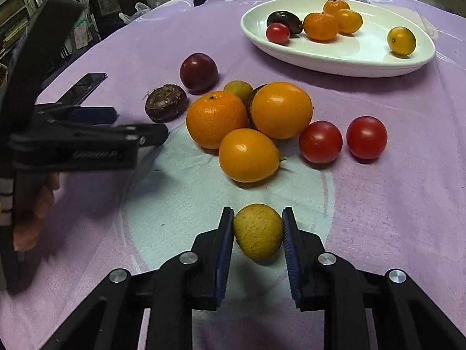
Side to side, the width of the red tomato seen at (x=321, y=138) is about 3 cm.
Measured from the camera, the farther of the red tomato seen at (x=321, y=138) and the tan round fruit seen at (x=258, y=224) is the red tomato.
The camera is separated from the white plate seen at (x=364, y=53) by 24 cm.
